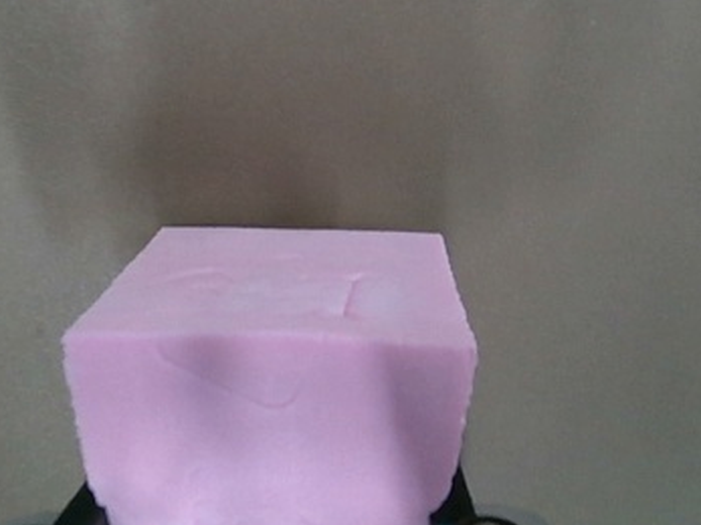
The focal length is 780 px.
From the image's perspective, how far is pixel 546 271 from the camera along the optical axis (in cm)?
19.4

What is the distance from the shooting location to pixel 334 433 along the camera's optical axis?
4.61 inches

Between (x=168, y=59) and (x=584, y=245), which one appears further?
(x=584, y=245)

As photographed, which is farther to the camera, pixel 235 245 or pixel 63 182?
pixel 63 182

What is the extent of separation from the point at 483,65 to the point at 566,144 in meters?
0.028

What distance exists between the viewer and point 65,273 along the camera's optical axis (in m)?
0.179

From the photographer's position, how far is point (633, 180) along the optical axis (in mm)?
187

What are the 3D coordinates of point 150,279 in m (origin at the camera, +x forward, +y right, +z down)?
(0.130, -0.033, 0.003)

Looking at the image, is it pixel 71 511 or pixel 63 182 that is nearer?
pixel 71 511

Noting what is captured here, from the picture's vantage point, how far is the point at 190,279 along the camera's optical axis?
13.0cm

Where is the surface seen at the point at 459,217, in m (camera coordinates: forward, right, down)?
(0.186, 0.026, -0.011)

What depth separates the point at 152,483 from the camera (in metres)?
0.121

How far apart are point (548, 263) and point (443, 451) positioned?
0.085 m

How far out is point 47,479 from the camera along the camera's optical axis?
198mm

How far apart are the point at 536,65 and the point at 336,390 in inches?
3.82

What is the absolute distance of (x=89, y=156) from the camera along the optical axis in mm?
169

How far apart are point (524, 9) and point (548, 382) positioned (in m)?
0.095

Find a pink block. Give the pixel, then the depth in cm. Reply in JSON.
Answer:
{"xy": [271, 439], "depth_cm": 11.7}
